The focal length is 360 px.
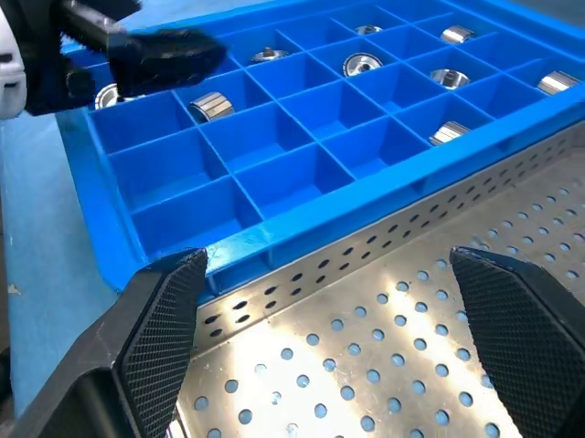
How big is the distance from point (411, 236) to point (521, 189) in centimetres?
10.5

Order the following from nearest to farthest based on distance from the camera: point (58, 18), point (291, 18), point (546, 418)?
1. point (546, 418)
2. point (58, 18)
3. point (291, 18)

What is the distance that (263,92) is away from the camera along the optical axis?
0.873ft

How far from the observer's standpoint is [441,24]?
37.7 cm

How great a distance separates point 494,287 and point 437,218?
0.155m

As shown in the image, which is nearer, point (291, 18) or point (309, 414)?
point (309, 414)

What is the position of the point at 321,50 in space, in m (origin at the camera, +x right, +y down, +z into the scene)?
(0.030, -0.147, 0.319)

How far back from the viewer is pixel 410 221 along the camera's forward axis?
21.0 cm

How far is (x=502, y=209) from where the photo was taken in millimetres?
250

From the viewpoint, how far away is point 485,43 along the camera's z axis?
1.134 ft

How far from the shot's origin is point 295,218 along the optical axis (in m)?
0.165

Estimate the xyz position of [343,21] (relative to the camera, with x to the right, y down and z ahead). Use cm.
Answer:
(5.8, -20.3, 37.4)

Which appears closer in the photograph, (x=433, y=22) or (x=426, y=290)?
(x=426, y=290)

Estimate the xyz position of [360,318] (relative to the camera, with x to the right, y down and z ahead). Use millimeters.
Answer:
(40, 55, 198)

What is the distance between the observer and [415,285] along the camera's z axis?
8.32 inches

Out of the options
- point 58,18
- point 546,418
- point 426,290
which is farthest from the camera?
point 426,290

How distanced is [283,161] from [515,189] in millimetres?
174

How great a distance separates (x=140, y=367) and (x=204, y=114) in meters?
0.217

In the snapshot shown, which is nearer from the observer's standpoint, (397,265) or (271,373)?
(271,373)

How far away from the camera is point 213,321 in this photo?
0.558 ft

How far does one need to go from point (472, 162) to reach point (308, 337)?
0.138m

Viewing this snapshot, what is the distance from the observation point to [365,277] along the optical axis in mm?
214

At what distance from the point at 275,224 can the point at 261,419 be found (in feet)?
0.295
